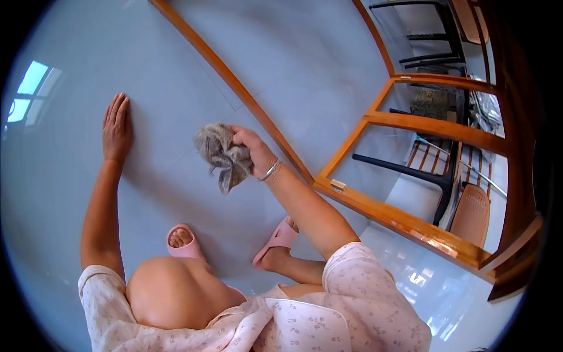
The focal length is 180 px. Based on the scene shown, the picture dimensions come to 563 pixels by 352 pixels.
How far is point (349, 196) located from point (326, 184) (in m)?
0.094

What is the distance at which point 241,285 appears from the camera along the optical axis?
567 millimetres

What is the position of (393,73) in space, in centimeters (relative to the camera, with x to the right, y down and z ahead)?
(67.5, -55.9, 73.7)

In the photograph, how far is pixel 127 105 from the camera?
0.293m

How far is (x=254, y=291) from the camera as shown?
58.8cm

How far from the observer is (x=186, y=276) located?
0.180 m

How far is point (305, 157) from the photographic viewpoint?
1.259m

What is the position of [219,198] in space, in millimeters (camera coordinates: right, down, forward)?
(-156, 74, 506)

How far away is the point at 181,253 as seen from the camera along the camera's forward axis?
418 mm

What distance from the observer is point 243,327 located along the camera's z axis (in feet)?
0.406

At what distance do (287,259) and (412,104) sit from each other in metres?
1.364

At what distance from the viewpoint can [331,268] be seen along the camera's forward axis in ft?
0.832

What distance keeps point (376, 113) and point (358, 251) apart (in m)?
0.635

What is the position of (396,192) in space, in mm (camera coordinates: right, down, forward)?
(809, 127, 985)

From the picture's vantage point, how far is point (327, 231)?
314mm

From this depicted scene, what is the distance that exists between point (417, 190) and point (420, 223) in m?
0.843

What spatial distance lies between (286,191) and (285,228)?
30.2 centimetres

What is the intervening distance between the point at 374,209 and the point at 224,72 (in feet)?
1.665
